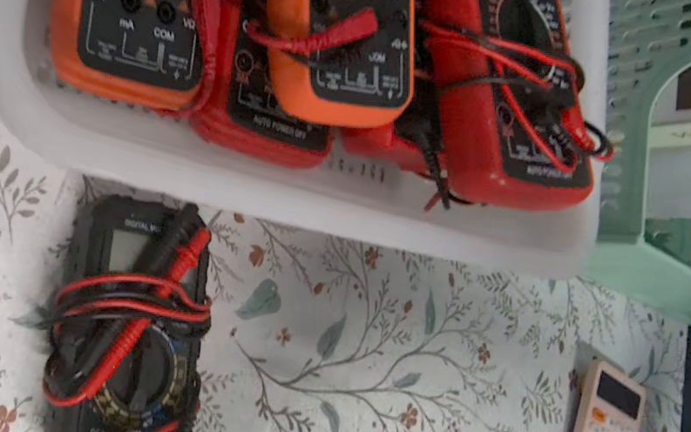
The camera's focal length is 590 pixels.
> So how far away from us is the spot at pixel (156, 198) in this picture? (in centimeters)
Looks like 29.6 centimeters.
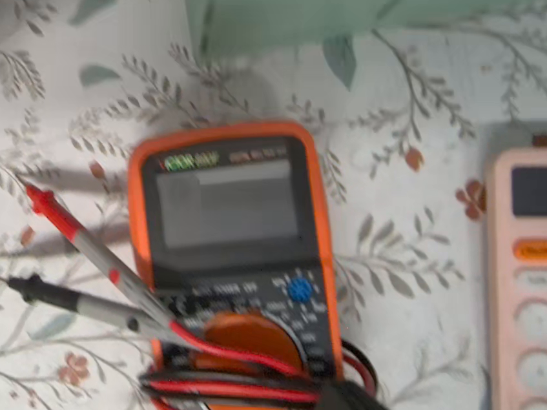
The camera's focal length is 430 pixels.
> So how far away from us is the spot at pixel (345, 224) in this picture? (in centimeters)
Looks like 25.0 centimeters.
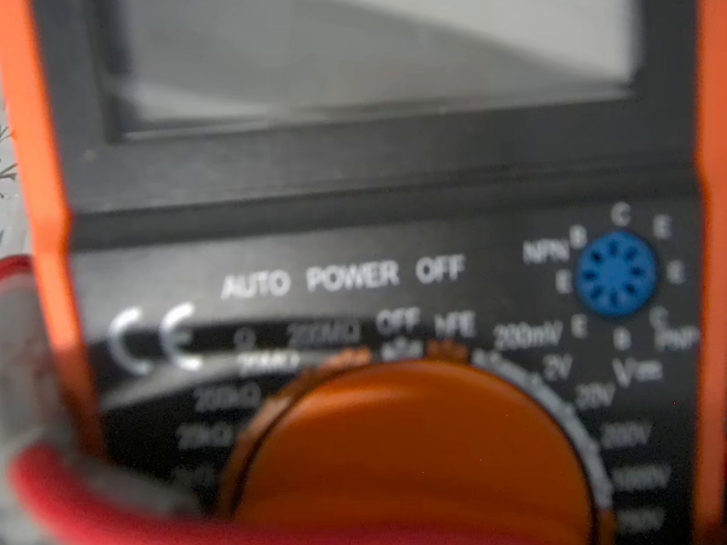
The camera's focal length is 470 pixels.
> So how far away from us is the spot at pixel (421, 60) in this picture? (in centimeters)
Looks like 5.4 centimeters.
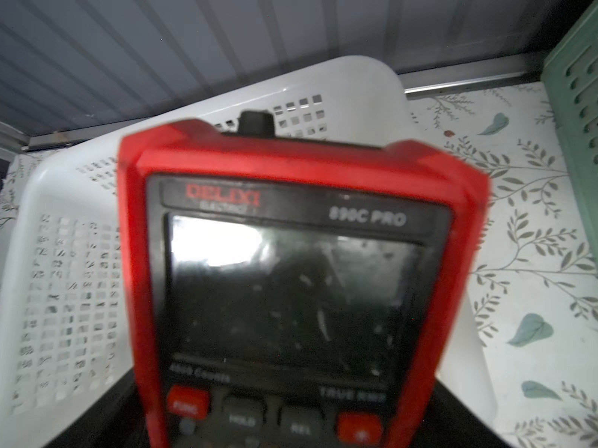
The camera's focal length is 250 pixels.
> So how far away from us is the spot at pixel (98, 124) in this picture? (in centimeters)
Looks like 39.1 centimeters.
